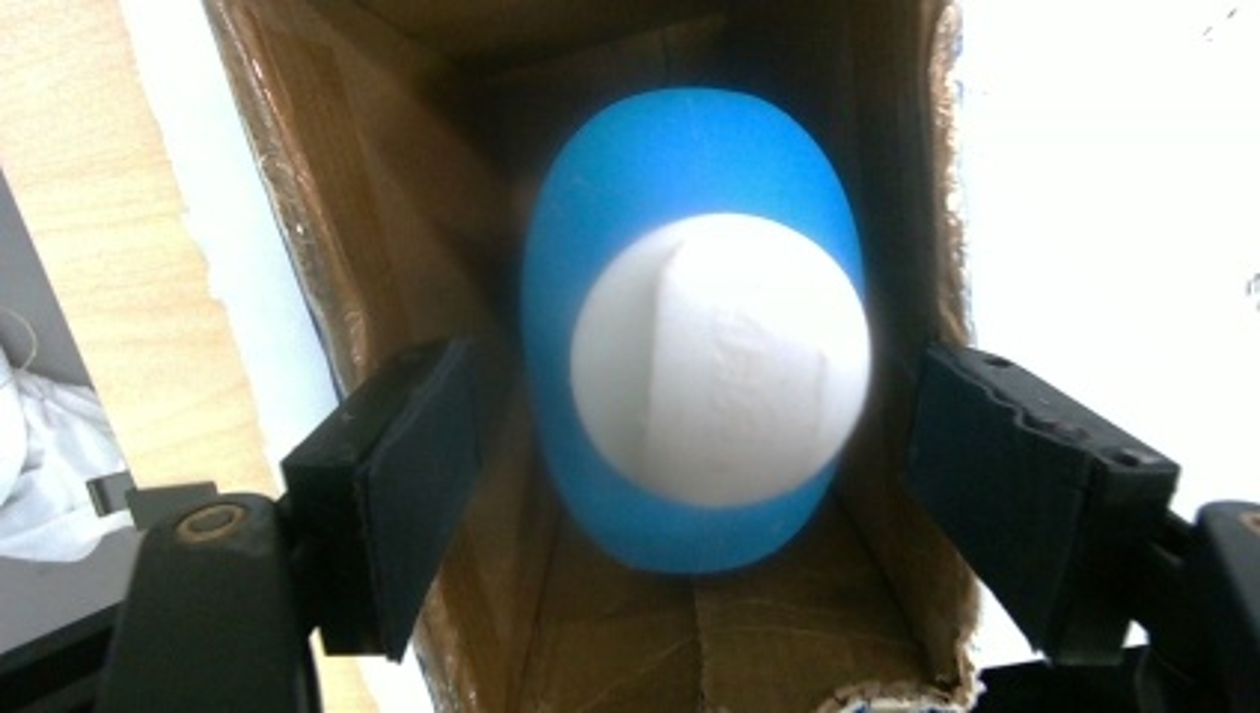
Prompt: What is the depth value of the white cap at <720, 352>?
[A] 3 in
[B] 13 in
[C] 6 in
[D] 28 in
Response: A

Prompt: If I'm looking through this camera, how far away is the carton at <414, 99>?
[A] 2 in
[B] 6 in
[C] 3 in
Response: B

Prompt: Am I right that the white cap at <720, 352> is wider than 0.5 in?
[A] No
[B] Yes
Response: B

